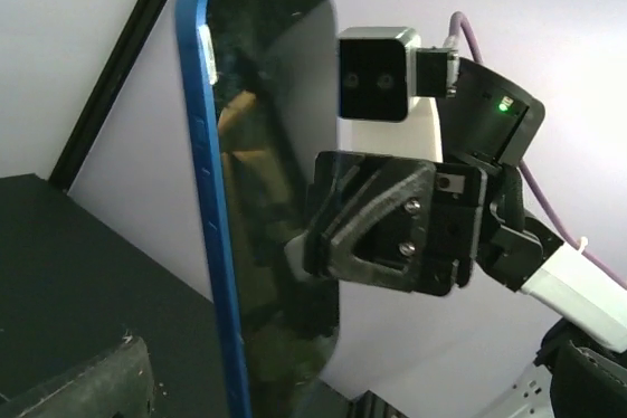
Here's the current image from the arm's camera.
[request] camera to the blue phone case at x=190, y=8 distance pls
A rough figure will do.
[reply] The camera sees the blue phone case at a depth of 91 mm.
[request] How far apart are the jaw tips and the blue-edged phone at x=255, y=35? A rough figure will do.
[reply] The distance from the fingertips to the blue-edged phone is 84 mm.
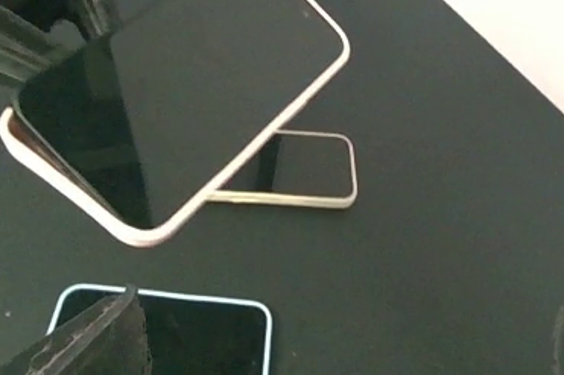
[request] camera to the phone at x=140, y=138 distance pls
A rough figure will do.
[reply] The camera sees the phone at x=140, y=138 at a depth of 213 mm.
